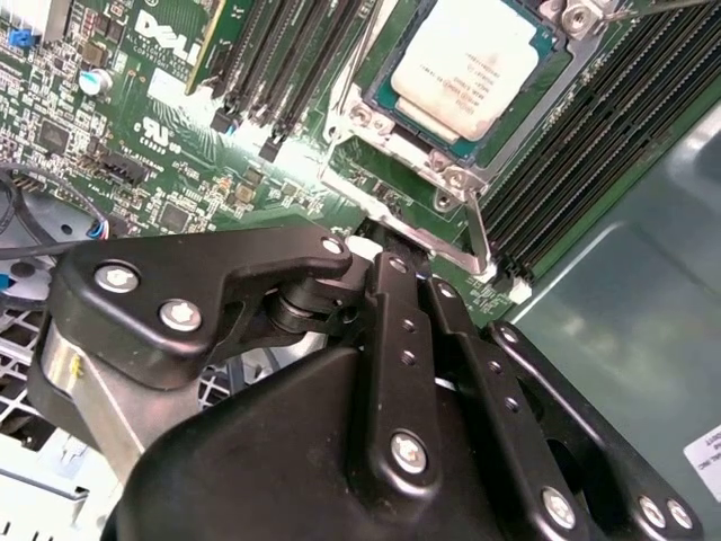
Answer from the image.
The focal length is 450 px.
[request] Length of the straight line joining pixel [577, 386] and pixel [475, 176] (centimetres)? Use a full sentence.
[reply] The Euclidean distance from pixel [577, 386] to pixel [475, 176] measures 9.3cm.
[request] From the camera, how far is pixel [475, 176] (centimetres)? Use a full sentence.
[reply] Pixel [475, 176] lies at roughly 19.0cm from the camera.
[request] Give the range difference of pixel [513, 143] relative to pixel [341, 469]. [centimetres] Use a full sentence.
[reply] The front-to-back separation from pixel [341, 469] back to pixel [513, 143] is 11.7cm.
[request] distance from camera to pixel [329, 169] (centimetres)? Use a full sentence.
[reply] Pixel [329, 169] sits 19.3cm from the camera.
